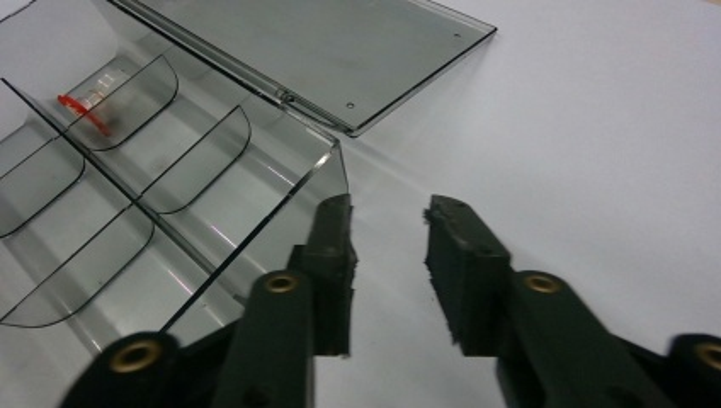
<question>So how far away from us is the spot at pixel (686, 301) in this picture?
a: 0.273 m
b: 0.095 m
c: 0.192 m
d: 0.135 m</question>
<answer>d</answer>
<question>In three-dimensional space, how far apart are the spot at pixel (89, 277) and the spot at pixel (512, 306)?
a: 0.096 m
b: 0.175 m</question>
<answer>b</answer>
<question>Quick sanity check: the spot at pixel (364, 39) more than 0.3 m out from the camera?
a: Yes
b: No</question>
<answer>b</answer>
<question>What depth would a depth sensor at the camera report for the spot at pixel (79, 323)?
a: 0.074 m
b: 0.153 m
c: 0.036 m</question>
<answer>b</answer>
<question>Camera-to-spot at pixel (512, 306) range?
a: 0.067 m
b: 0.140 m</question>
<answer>a</answer>
